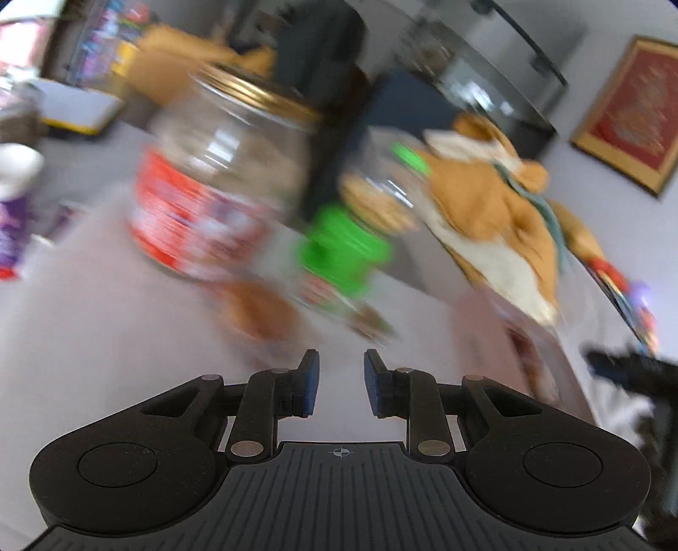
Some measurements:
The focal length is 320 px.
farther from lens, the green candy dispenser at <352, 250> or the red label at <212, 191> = The green candy dispenser.
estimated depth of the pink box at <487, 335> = 31.6 centimeters.
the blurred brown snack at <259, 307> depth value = 20.1 centimeters.
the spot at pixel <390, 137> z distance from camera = 126.1 centimeters.
